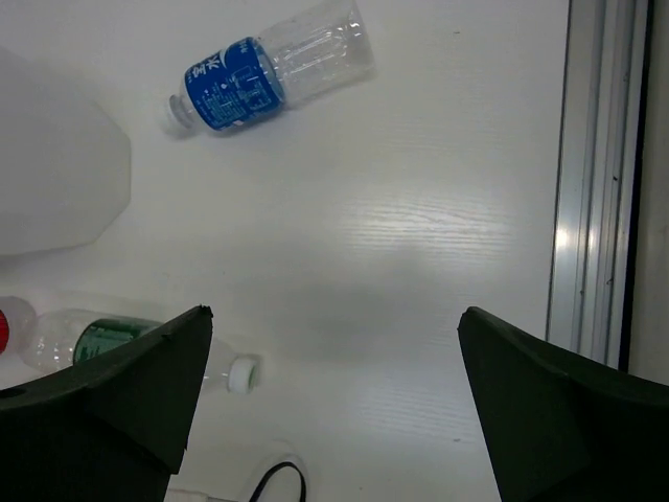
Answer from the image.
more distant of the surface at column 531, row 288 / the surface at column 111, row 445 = the surface at column 531, row 288
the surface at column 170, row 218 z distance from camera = 427 mm
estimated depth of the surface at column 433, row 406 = 393 mm
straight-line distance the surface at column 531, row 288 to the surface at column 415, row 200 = 134 mm
